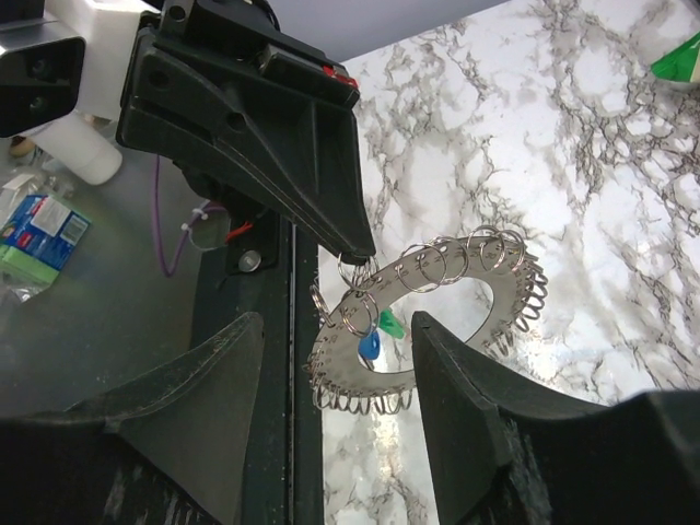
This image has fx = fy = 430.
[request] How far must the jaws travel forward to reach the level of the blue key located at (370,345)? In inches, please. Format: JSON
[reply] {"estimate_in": 1.3}
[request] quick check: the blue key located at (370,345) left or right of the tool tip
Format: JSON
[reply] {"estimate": "right"}
